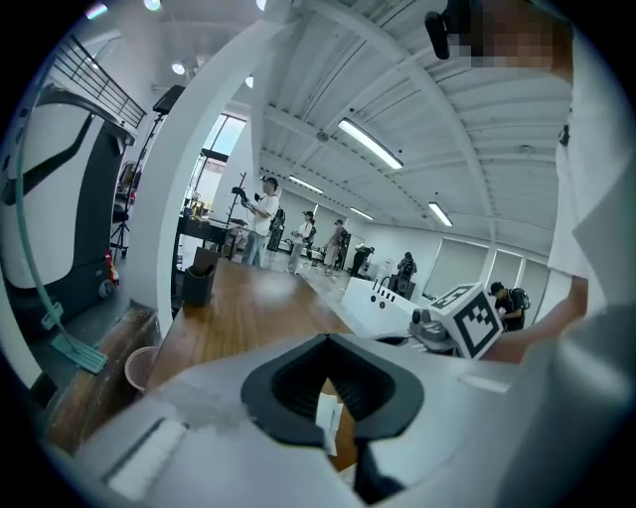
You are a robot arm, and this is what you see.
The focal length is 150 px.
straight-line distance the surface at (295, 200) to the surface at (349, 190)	1.78 m
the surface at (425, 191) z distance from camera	2.72 m
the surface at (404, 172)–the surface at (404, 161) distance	0.33 m
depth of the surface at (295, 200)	4.79 m
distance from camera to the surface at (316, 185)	4.29 m
